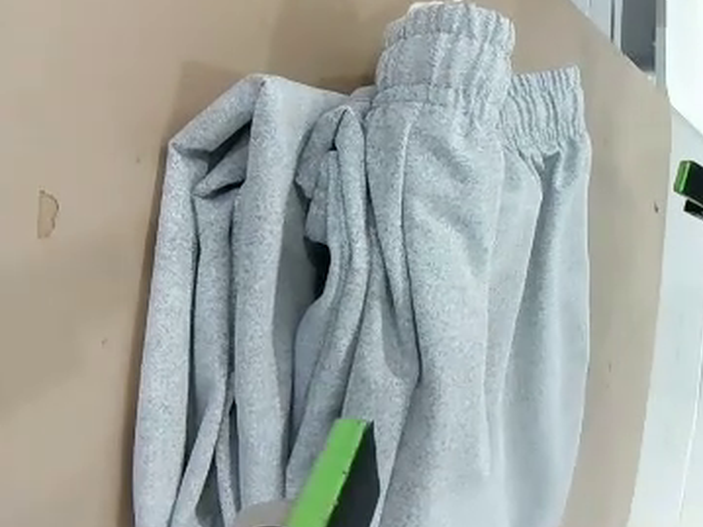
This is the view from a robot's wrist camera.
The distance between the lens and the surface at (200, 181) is 0.227 m.
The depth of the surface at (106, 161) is 0.197 m.
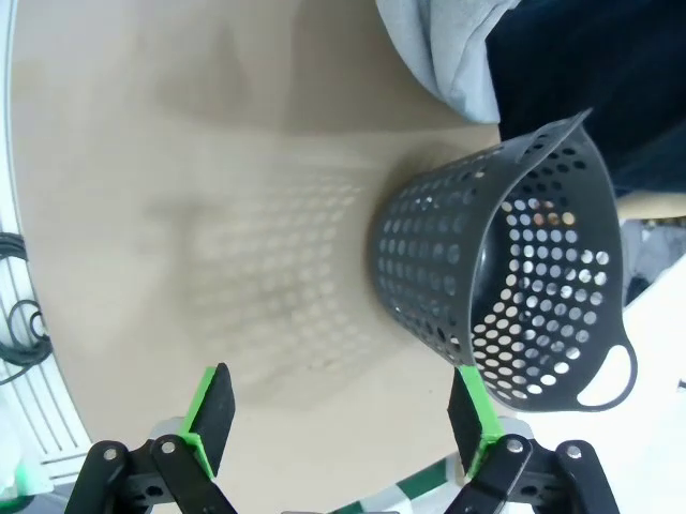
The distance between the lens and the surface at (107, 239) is 0.320 m.
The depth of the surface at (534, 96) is 0.446 m.
